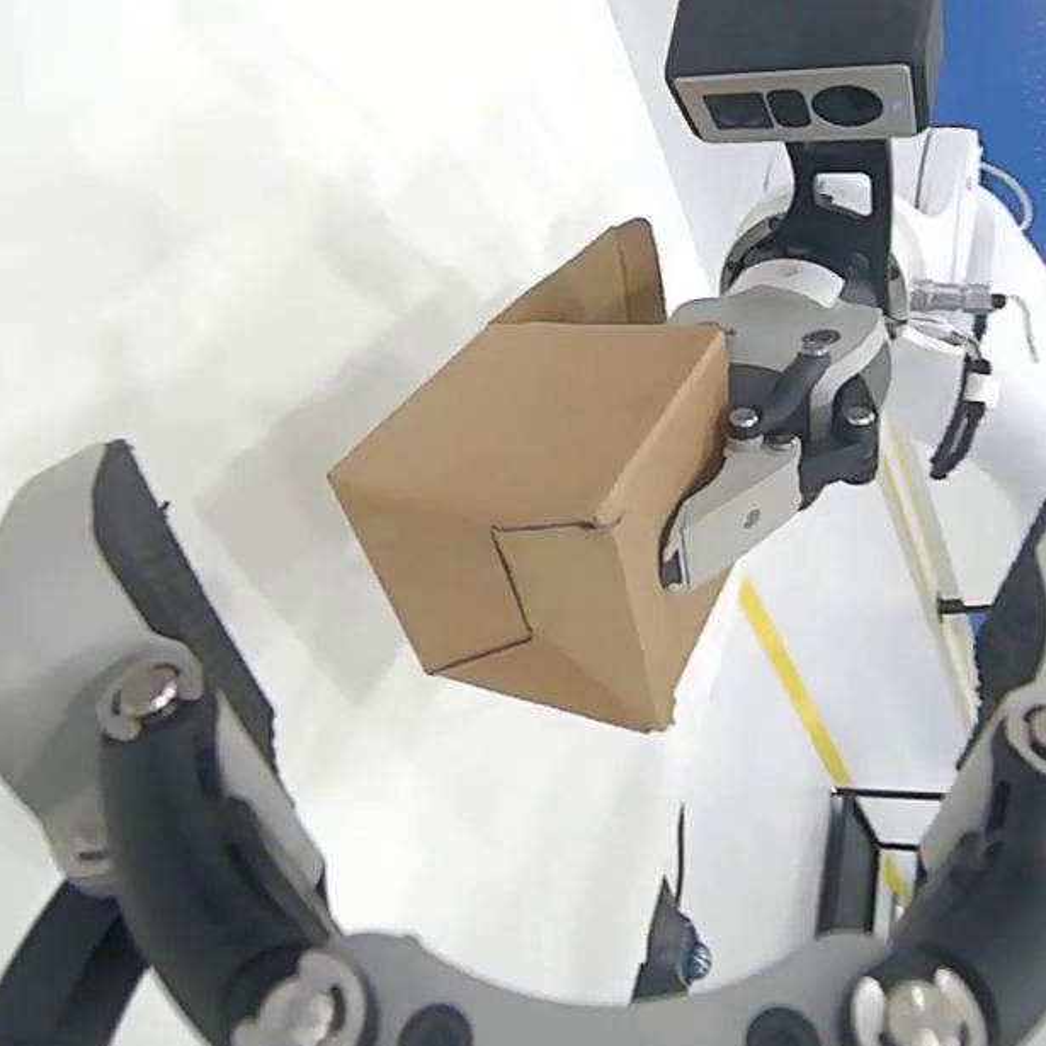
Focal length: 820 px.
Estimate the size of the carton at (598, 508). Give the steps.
Real span ~ 11.1 cm
Edges: (412, 648), (725, 413)
Span in the image = sqrt((725 - 412)**2 + (648 - 413)**2) = 391 px
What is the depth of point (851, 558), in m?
2.954
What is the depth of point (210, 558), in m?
0.251
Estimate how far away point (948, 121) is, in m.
2.729
